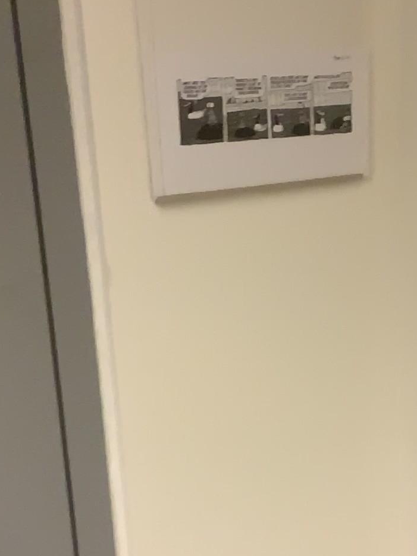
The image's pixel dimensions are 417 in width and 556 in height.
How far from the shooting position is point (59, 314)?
836mm

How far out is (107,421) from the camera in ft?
2.81

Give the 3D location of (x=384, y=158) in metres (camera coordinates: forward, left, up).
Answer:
(0.92, -0.17, 0.11)

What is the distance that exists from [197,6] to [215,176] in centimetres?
14

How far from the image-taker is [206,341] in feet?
2.87

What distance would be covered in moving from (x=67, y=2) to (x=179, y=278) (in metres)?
0.25

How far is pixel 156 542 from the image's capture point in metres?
0.89

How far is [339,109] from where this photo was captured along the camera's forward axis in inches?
35.2

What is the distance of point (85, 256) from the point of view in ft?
2.73

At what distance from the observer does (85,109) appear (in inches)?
31.8

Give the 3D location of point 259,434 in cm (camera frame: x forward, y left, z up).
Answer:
(92, -5, -15)

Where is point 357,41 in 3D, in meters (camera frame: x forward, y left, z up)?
(0.89, -0.14, 0.21)

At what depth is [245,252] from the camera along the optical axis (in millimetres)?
879

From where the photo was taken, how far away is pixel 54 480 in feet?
2.82
